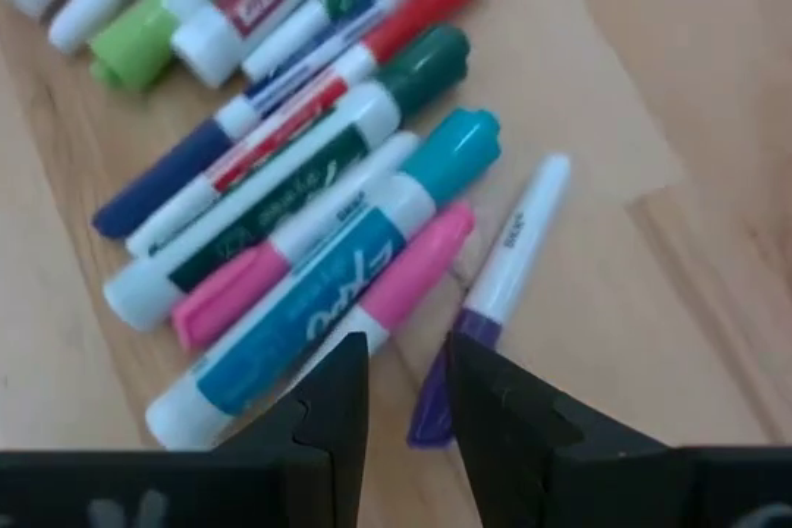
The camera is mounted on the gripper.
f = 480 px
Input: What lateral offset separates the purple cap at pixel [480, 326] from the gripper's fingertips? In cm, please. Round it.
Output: right: 2
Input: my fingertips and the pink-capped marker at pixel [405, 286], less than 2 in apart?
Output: Yes.
